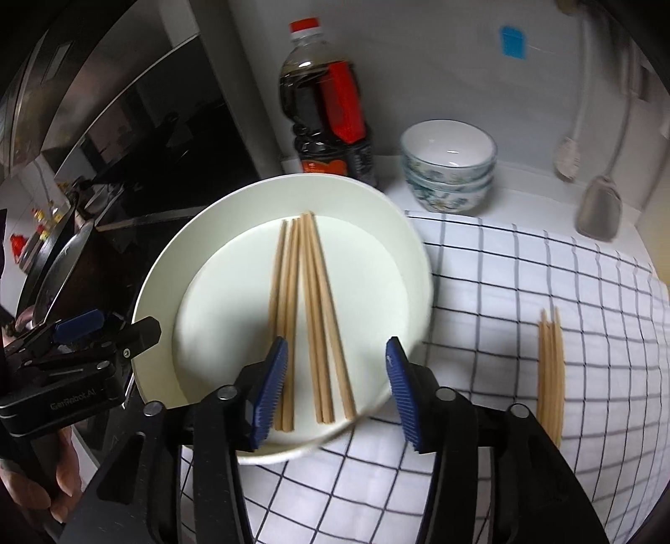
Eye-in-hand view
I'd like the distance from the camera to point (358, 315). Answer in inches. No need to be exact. It's roughly 9 inches from the lens.
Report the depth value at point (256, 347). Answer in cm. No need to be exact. Roughly 23 centimetres.
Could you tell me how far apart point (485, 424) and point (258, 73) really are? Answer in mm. Estimated: 442 millimetres.
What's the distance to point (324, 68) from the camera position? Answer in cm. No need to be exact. Close to 19 centimetres.
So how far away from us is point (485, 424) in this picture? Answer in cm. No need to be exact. Somewhere near 6 centimetres.
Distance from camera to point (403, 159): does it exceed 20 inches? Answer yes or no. No.
